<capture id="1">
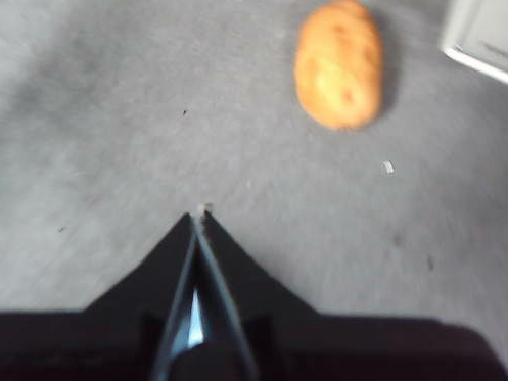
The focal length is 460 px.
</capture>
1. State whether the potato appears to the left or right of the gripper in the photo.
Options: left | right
right
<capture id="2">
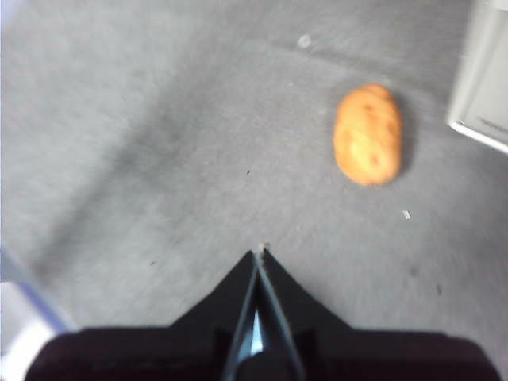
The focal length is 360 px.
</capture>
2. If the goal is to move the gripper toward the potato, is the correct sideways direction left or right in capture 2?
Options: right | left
right
